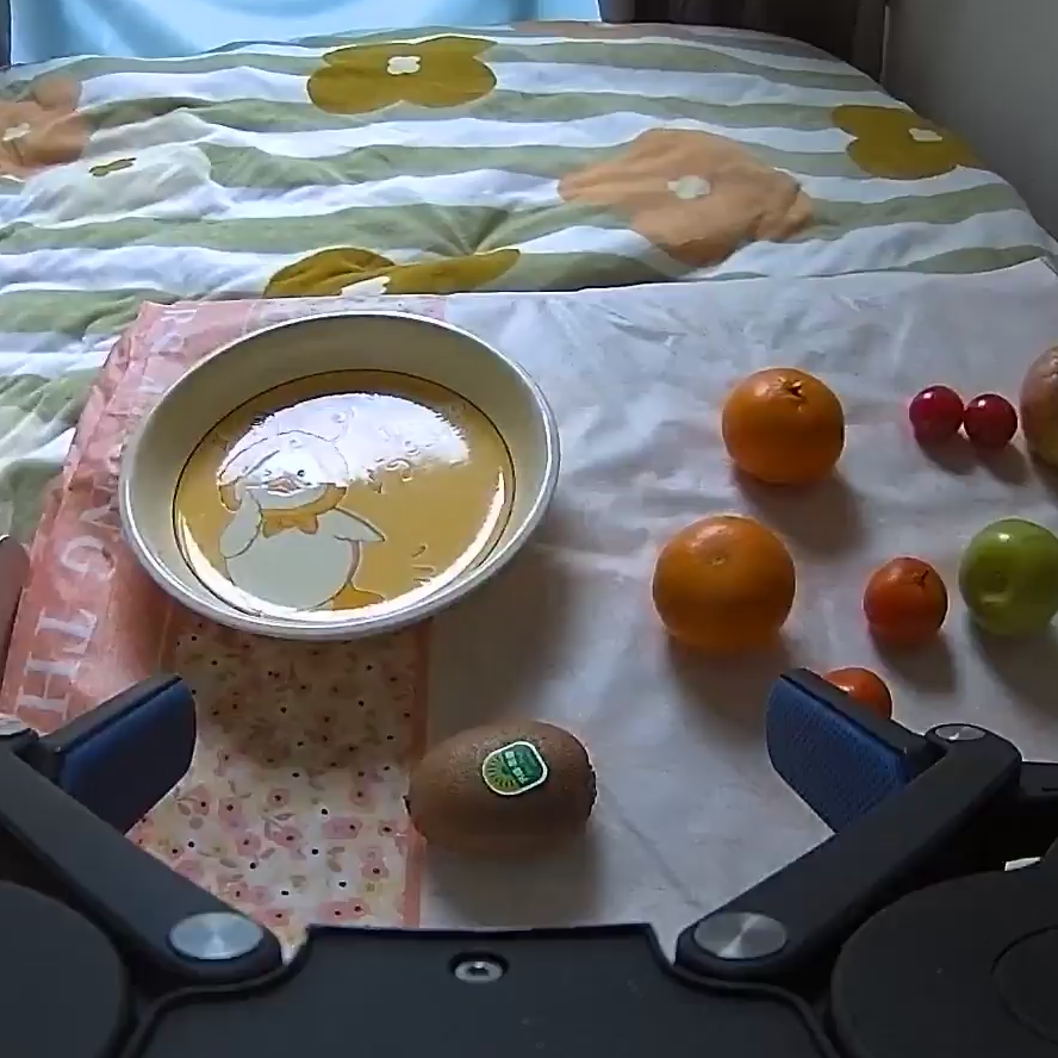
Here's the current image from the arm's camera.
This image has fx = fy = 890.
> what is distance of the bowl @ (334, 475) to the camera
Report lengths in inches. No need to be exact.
Approx. 16 inches.
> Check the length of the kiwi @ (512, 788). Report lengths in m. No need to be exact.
Approx. 0.06 metres.
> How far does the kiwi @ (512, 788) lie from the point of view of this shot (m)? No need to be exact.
Approx. 0.28 metres.
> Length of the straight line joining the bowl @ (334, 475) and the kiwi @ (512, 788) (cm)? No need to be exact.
Approx. 19 centimetres.
